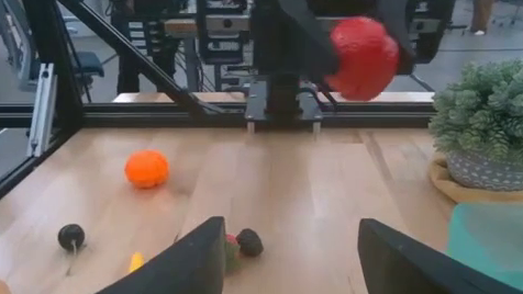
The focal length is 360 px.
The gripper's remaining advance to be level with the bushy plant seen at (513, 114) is 24.4 cm.
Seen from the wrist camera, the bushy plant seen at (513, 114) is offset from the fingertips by 23.5 cm right.
